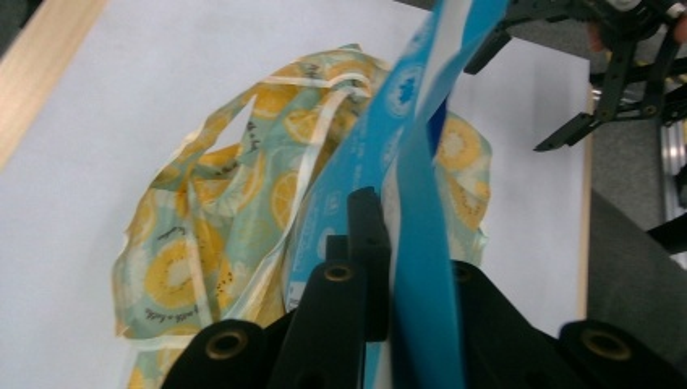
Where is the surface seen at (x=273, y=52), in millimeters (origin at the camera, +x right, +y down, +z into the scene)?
(-70, -141, 349)

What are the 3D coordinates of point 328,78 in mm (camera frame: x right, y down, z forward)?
(-10, -76, 230)

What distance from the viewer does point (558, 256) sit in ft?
1.070

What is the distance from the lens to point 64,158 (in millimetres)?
292

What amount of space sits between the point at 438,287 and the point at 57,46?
41.7 cm

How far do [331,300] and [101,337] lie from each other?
0.276 meters

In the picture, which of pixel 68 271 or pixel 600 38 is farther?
pixel 68 271

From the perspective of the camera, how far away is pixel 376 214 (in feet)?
0.310

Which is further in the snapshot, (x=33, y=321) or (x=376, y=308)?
(x=33, y=321)

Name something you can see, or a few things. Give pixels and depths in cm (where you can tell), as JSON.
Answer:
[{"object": "citrus-print bag", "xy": [235, 213], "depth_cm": 19.2}, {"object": "blue film", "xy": [422, 235]}]

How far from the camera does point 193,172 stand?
0.240m

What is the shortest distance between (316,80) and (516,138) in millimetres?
232

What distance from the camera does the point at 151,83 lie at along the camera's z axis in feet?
1.055

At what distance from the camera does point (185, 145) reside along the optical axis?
0.217 meters

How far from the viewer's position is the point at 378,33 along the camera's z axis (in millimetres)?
373

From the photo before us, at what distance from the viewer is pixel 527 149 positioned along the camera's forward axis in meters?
0.354

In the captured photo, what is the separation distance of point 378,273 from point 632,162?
1521 millimetres

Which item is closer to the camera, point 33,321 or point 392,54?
point 33,321
